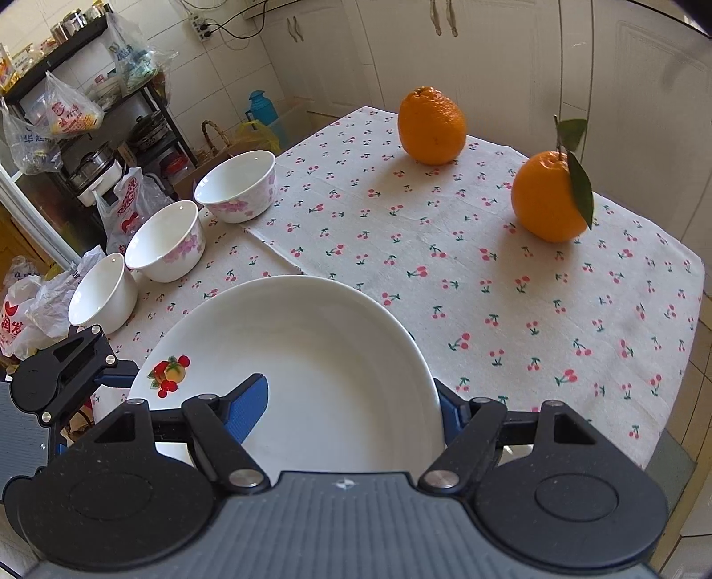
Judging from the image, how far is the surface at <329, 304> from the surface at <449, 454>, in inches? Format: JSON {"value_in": 4.0}
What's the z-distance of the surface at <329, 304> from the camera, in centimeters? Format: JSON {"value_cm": 15.4}
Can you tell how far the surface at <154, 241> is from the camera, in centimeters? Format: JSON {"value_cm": 37.4}
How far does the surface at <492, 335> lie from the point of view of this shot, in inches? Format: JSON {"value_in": 9.1}
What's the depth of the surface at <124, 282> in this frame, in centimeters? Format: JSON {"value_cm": 32.7}
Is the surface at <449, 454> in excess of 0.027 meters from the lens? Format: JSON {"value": true}
